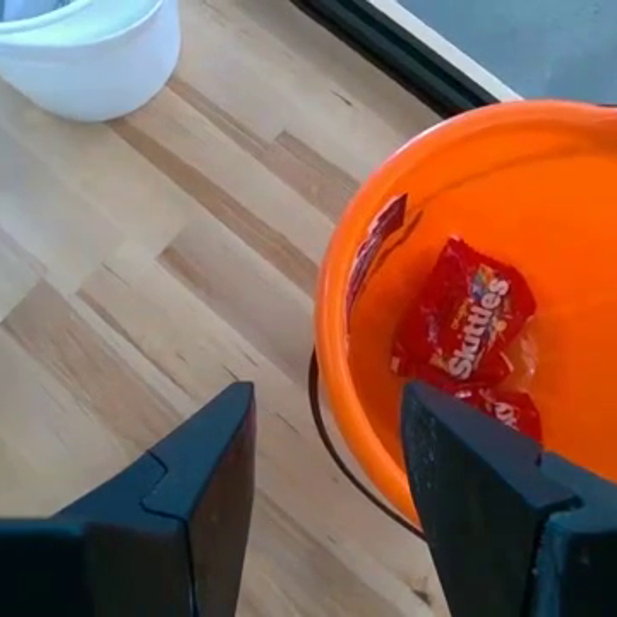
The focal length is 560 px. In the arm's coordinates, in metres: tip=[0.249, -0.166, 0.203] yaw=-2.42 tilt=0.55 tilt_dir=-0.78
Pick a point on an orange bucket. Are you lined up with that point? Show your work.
Orange bucket: pixel (575, 187)
Where the gripper would land: (324, 407)
Gap right in the image ≈ 0.107 m
Gap up in the image ≈ 0.091 m
Image right, in the arm's axes = (cos(yaw), sin(yaw)) = (cos(-2.42), sin(-2.42)) = (-0.751, -0.661)
Image up, in the arm's axes = (-sin(yaw), cos(yaw)) = (0.661, -0.751)
Move = gap right × image right + gap up × image up = 0.107 × (-0.751, -0.661) + 0.091 × (0.661, -0.751) = (-0.020, -0.139) m
Goal = tip + move = (0.249, -0.166) + (-0.020, -0.139) = (0.229, -0.305) m
Length of the move = √((-0.020)² + (-0.139)²) = 0.140 m
Lined up (within 0.02 m)? 0.140 ≥ 0.02, so no
